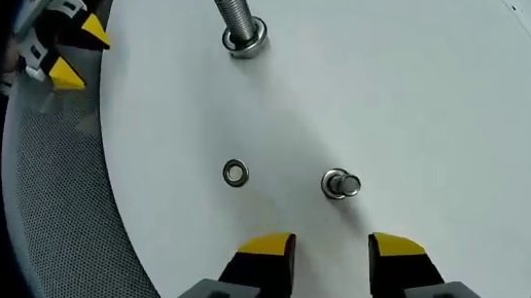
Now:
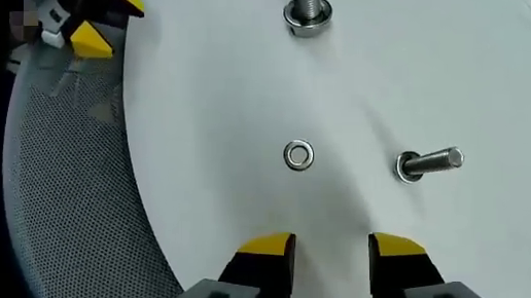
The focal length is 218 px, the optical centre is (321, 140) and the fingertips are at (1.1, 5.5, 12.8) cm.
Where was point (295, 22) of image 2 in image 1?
[232, 45]
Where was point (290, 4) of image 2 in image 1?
[227, 30]
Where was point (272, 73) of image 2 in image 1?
[214, 96]
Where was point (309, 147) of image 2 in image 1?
[243, 165]
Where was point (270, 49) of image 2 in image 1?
[213, 72]
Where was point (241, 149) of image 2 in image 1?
[191, 168]
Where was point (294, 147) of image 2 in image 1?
[231, 166]
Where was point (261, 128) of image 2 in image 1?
[206, 149]
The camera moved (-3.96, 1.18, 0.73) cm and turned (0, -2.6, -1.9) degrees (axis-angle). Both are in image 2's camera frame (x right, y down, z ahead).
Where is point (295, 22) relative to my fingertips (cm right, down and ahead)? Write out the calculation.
Match in image 1: (232, 45)
Lens distortion: too large to triangulate
Depth by eye ≈ 14.3 cm
Right of the camera ≈ -1.9 cm
Down from the camera ≈ -8.8 cm
From the fingertips = (right, down, depth) − fingertips = (-1.9, -8.8, 14.3) − (1.1, 5.5, 12.8) = (-3.0, -14.3, 1.5) cm
Between the fingers? no
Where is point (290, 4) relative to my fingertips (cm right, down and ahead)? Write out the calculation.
Match in image 1: (227, 30)
Lens distortion: too large to triangulate
Depth by eye ≈ 14.5 cm
Right of the camera ≈ -2.4 cm
Down from the camera ≈ -10.7 cm
From the fingertips = (right, down, depth) − fingertips = (-2.4, -10.7, 14.5) − (1.1, 5.5, 12.8) = (-3.5, -16.2, 1.7) cm
Between the fingers? no
